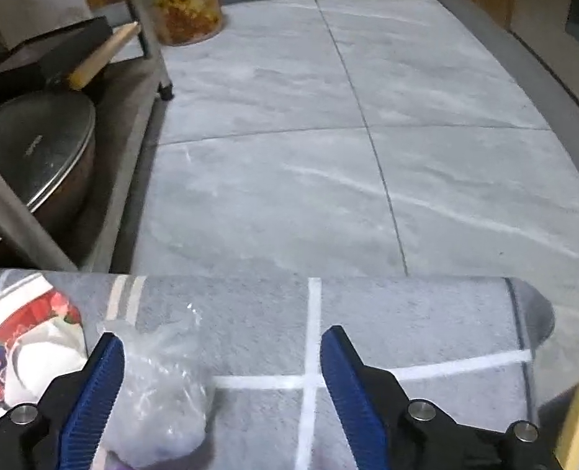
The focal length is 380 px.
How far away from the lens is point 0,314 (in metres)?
0.191

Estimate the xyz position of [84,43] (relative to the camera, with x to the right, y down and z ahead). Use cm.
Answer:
(-32.3, -32.3, 50.6)

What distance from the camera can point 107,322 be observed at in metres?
0.220

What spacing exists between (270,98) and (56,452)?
77.3cm

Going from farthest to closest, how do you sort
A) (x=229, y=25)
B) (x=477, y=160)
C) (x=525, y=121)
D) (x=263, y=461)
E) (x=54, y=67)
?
(x=229, y=25), (x=525, y=121), (x=477, y=160), (x=54, y=67), (x=263, y=461)

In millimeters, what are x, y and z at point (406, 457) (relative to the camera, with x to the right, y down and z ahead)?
(26, 44, 66)

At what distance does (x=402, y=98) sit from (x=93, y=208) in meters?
0.625

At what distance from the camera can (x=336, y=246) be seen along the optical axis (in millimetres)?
535

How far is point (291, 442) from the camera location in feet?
0.602

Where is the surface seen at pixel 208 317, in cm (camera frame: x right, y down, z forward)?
(-4.9, 5.1, 22.8)

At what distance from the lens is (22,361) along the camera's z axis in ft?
0.582

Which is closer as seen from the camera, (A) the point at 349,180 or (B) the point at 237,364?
(B) the point at 237,364

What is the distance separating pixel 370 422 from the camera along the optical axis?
7.7 centimetres

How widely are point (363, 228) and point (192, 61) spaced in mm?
655

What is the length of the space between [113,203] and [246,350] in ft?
1.128

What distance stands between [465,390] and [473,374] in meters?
0.011

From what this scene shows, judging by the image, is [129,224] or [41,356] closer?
[41,356]

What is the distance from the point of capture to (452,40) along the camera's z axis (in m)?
0.912

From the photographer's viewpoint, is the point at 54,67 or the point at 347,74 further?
the point at 347,74

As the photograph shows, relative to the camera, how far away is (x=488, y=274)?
0.495m

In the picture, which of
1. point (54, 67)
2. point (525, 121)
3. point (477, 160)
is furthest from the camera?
point (525, 121)

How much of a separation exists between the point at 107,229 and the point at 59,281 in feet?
0.688

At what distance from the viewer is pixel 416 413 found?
0.075m
